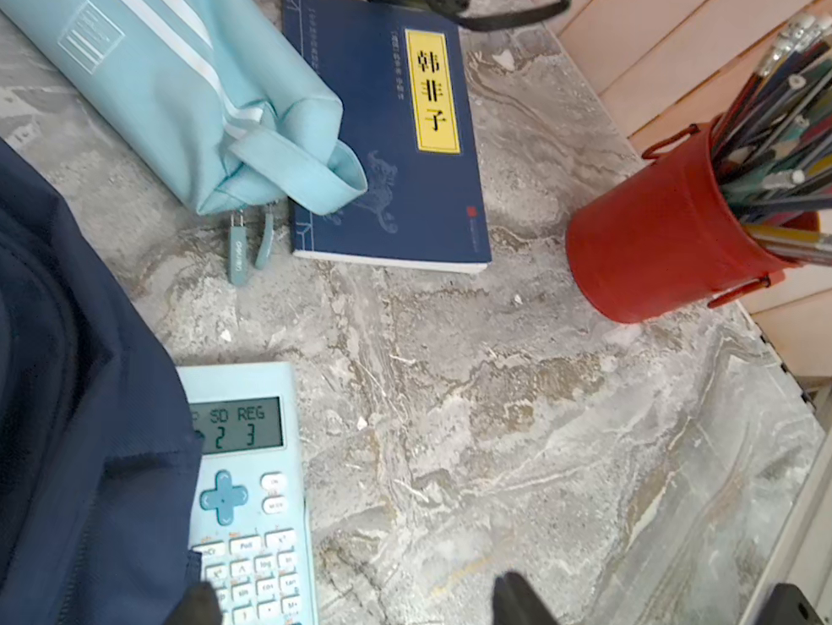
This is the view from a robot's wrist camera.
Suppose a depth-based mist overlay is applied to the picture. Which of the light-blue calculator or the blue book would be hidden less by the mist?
the light-blue calculator
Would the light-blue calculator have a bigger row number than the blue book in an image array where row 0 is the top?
yes
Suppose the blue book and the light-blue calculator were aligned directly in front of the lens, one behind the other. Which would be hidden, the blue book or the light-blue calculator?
the blue book
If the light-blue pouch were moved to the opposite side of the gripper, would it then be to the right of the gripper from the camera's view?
yes
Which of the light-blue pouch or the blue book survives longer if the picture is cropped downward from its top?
the blue book
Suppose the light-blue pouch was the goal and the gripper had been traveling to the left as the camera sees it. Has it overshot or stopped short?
stopped short
